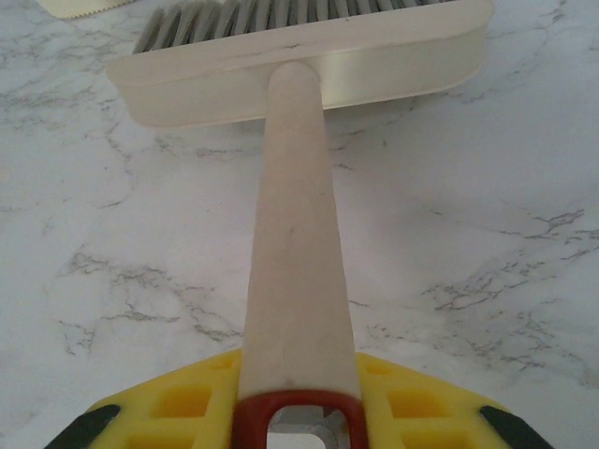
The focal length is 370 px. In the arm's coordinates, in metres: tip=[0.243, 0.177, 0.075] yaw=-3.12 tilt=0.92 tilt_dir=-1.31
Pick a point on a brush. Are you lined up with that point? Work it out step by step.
Brush: pixel (295, 233)
Going straight down, the gripper lands at: (301, 369)
Offset right in the image ≈ 0.005 m
Offset up in the image ≈ 0.029 m
Image right, in the arm's axes = (cos(yaw), sin(yaw)) = (cos(-3.12), sin(-3.12)) = (-1.000, -0.022)
Image up, in the arm's axes = (-sin(yaw), cos(yaw)) = (0.022, -1.000)
Move = offset right × image right + offset up × image up = 0.005 × (-1.000, -0.022) + 0.029 × (0.022, -1.000) = (-0.004, -0.029) m
Goal = tip + move = (0.243, 0.177) + (-0.004, -0.029) = (0.239, 0.148) m
Distance to move = √((-0.004)² + (-0.029)²) = 0.029 m
Lined up (within 0.02 m)? 0.029 ≥ 0.02, so no
